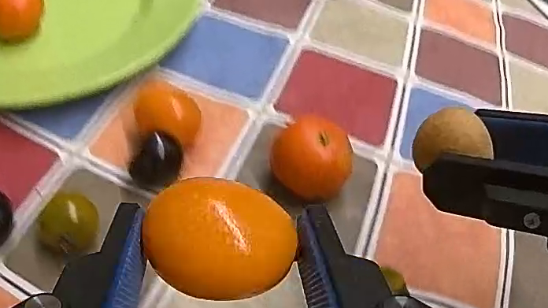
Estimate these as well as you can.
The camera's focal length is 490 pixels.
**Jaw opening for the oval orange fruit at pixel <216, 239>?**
roughly 3.6 cm

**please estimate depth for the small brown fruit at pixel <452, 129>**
roughly 14.5 cm

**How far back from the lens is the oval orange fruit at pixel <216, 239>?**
roughly 10.2 cm

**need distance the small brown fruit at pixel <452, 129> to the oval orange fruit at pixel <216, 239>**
roughly 9.0 cm

